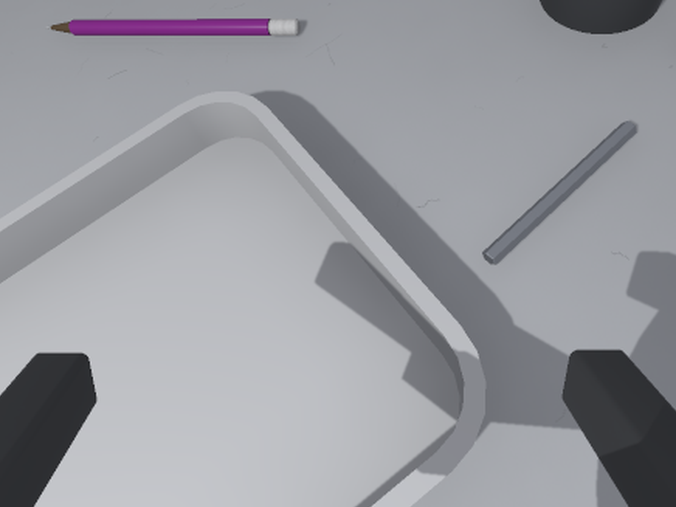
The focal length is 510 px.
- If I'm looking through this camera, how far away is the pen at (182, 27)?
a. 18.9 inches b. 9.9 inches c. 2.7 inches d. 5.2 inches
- b. 9.9 inches
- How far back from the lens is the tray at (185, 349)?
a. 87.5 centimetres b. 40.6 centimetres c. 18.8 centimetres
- c. 18.8 centimetres
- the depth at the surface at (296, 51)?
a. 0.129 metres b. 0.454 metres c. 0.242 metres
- c. 0.242 metres
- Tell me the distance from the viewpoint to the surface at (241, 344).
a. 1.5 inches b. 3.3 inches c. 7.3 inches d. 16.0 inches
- c. 7.3 inches
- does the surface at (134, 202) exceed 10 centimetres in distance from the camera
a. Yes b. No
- a. Yes
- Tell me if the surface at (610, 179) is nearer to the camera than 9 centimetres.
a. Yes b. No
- b. No
